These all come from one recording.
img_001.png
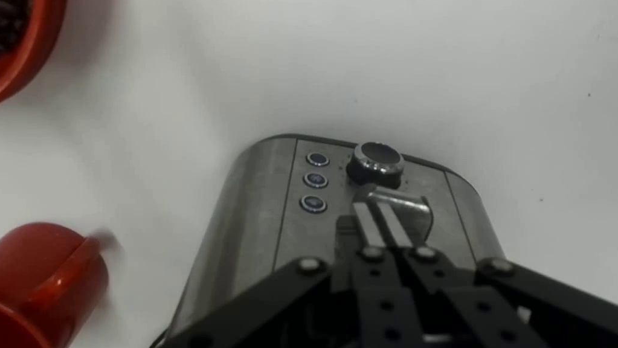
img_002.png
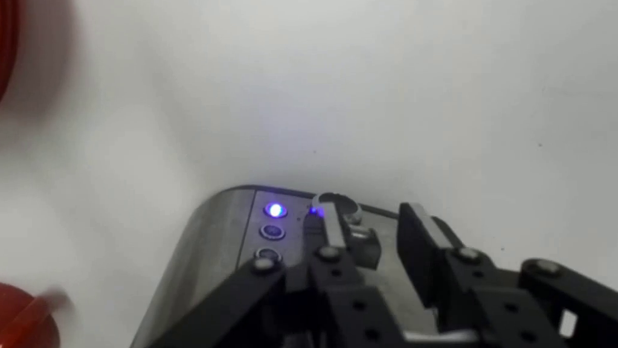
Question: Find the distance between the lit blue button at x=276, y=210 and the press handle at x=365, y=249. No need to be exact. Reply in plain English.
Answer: Around 61 millimeters, point to point.

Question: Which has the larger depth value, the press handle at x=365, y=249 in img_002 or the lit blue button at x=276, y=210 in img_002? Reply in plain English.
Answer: Probably the lit blue button.

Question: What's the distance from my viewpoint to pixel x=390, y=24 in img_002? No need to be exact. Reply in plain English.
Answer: About 219 millimeters from the camera.

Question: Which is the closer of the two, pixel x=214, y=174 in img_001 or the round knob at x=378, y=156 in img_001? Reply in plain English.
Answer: The round knob at x=378, y=156 in img_001 is nearer the lens.

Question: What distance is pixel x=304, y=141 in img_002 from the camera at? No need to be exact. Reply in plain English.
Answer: Looks like 240 millimeters.

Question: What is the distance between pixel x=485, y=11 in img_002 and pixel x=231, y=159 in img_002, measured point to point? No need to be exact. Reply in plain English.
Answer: Somewhere around 147 millimeters.

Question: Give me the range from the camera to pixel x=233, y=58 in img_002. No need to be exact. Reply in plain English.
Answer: That's 226 millimeters.

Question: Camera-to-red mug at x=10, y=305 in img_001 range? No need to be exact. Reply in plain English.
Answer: The red mug at x=10, y=305 in img_001 sits about 230 millimeters away.

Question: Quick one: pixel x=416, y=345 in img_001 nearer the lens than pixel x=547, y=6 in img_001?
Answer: Yes.

